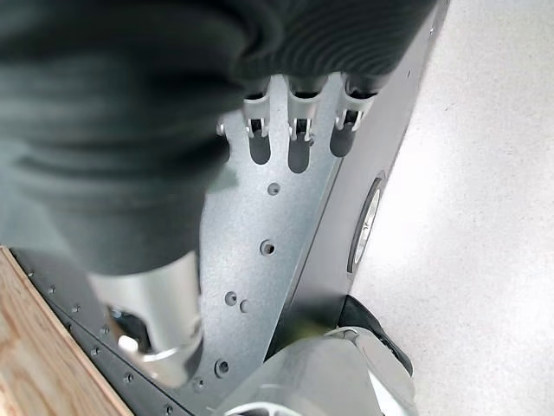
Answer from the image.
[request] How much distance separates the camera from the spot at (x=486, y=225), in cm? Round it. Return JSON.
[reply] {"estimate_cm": 57}
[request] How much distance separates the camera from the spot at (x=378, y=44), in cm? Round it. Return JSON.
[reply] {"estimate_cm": 7}
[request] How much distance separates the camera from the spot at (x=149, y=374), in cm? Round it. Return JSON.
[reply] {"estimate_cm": 32}
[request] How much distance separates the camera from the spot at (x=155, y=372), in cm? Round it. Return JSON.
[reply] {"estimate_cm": 10}
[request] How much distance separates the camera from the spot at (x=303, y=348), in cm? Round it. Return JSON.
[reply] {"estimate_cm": 17}
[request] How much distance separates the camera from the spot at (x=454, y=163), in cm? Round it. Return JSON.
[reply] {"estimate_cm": 61}
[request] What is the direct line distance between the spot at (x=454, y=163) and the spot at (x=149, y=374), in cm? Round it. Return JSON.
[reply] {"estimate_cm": 70}
